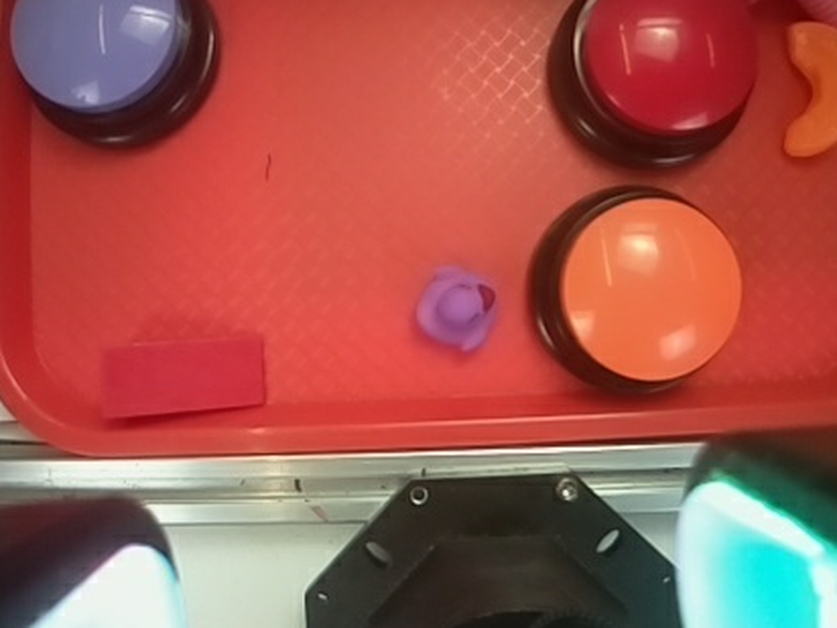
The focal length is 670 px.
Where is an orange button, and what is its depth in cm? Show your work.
Location: (649, 271)
Edges: (651, 198), (651, 381)
Apparent size = 381 − 198 = 183 px
Actual size ≈ 7.1 cm
Distance from the camera = focal length × actual size ÷ apparent size = 670 × 7.1 ÷ 183 = 26.0 cm
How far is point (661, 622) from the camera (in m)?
0.26
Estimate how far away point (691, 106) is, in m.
0.27
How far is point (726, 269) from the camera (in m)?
0.26
